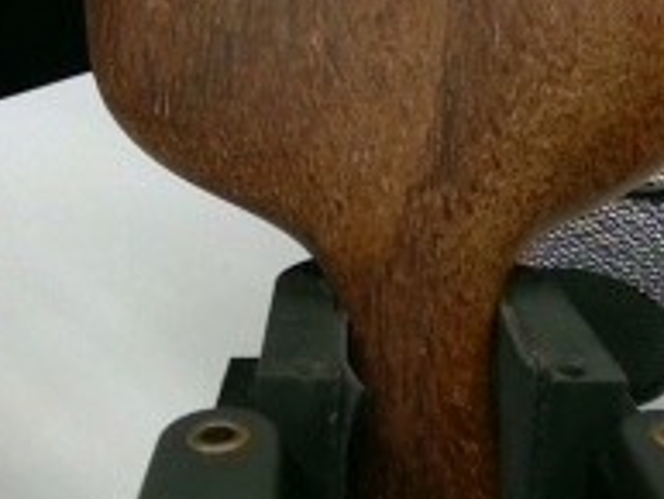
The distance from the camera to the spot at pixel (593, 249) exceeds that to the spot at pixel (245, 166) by 17cm.
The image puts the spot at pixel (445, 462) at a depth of 7cm.
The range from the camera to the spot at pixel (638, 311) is 25cm.
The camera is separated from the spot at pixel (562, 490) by 7cm.
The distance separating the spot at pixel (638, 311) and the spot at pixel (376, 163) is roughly 21cm.
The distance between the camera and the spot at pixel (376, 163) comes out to 7cm.
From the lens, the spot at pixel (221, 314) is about 32cm away.
